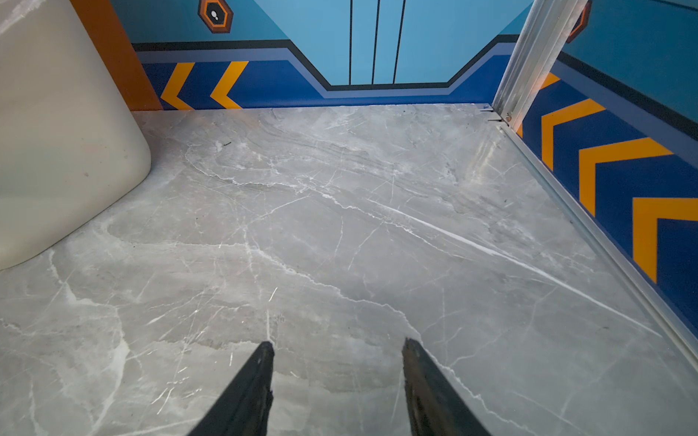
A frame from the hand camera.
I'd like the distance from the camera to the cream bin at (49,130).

183 millimeters.

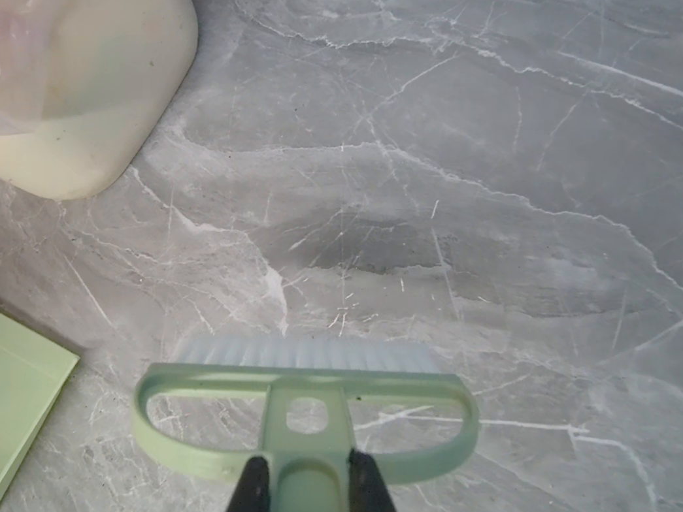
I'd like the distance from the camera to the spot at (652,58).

277 millimeters.

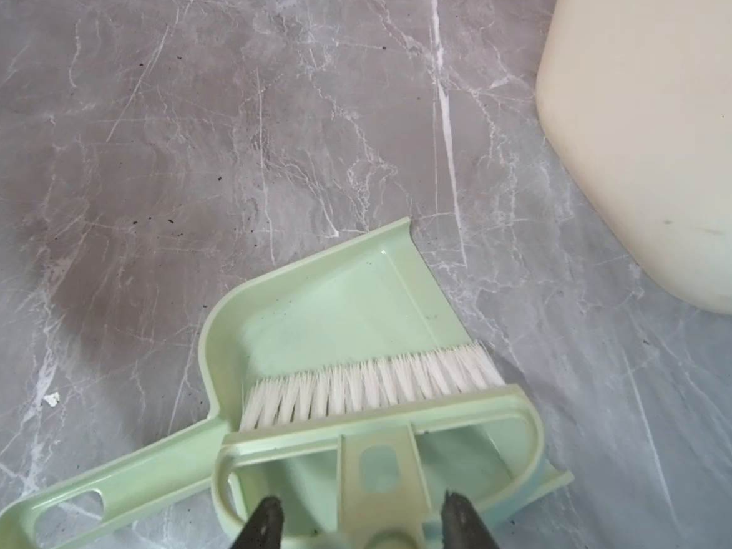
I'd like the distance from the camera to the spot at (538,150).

252 millimeters.

